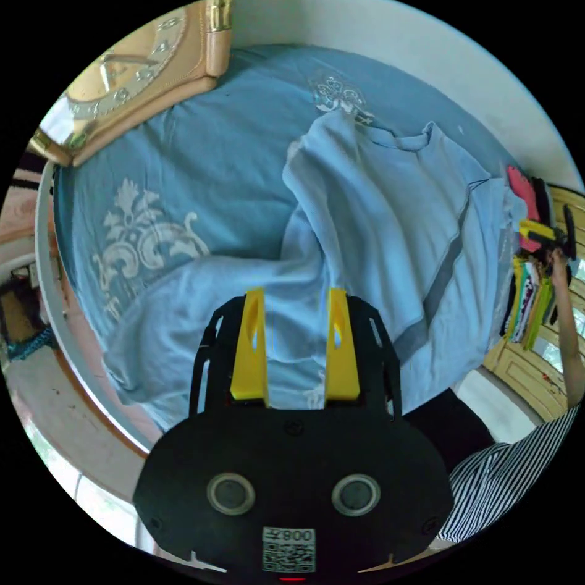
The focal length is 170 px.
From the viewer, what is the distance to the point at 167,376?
322mm

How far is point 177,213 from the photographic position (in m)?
0.254

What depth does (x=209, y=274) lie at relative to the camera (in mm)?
280

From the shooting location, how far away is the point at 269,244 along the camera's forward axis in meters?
0.293

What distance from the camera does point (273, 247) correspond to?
0.963 ft

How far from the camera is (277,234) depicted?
28.9 centimetres

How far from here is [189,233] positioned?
269mm

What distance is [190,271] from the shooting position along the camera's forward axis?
27.9 cm

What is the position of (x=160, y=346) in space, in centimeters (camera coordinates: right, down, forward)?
(-29.2, 11.6, 30.6)

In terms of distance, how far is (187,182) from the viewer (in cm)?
24.1

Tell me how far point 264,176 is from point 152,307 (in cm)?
33.0

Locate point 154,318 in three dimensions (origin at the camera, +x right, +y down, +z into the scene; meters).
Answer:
(-0.288, 0.052, 0.292)

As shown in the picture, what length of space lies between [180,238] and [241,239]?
11.6cm

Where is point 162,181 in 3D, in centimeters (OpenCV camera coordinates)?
(-24.1, -20.7, 22.9)

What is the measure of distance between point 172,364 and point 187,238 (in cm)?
27.4

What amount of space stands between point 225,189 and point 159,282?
0.699ft

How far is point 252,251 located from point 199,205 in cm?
12.7

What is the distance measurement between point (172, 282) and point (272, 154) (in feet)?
0.970
